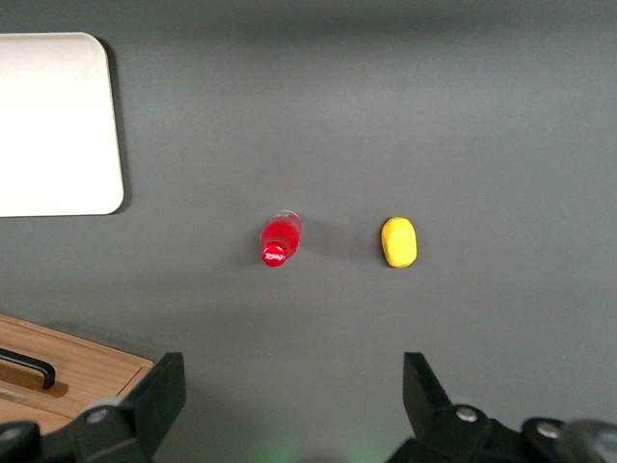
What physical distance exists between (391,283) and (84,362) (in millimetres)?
527

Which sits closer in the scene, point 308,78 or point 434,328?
point 308,78

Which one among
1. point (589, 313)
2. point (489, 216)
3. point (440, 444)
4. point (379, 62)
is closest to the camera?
point (440, 444)

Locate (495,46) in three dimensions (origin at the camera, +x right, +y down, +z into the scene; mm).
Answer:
(278, -283, 562)

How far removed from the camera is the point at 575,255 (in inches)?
24.92

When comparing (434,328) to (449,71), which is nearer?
(449,71)

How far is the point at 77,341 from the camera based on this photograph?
639mm

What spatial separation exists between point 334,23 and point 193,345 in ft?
1.881

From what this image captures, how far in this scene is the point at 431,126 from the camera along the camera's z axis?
58.3cm

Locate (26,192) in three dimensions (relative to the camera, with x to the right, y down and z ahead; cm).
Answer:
(-45.6, -6.3, 58.6)

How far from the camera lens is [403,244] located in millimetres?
576

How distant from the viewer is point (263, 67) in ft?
1.835

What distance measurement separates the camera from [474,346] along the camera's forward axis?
0.663m

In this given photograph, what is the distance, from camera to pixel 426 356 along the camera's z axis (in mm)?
664

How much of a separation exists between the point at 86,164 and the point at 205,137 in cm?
19.4

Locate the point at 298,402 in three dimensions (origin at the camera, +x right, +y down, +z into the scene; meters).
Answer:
(-0.026, 0.312, 0.677)

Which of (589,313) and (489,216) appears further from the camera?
(589,313)

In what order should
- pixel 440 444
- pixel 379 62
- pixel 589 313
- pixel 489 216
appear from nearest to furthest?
1. pixel 440 444
2. pixel 379 62
3. pixel 489 216
4. pixel 589 313

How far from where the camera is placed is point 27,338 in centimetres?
60.6

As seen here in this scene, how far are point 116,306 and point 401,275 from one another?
490 mm

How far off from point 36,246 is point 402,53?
66.4 cm

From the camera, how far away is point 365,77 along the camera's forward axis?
566mm

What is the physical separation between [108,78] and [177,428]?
61.4cm
